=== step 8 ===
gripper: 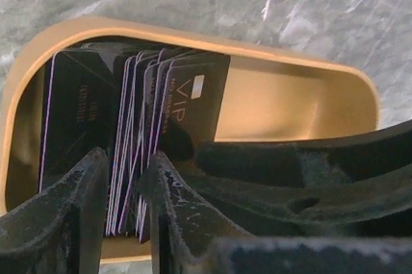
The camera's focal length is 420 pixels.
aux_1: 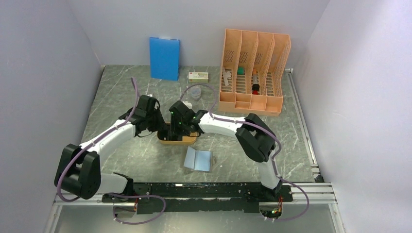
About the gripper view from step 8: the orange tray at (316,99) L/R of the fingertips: right
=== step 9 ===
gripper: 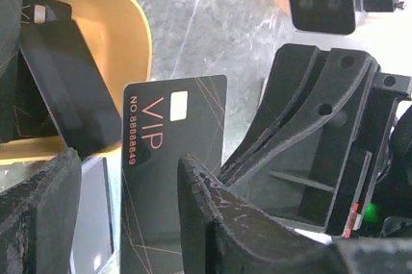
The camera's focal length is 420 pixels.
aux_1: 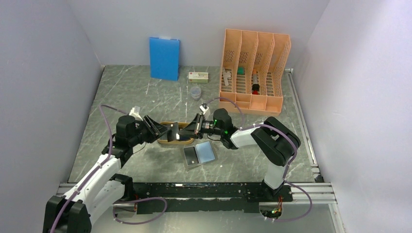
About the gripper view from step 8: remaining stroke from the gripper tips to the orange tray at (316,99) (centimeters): 8.0
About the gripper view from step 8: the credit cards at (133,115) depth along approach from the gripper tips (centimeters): 2.8
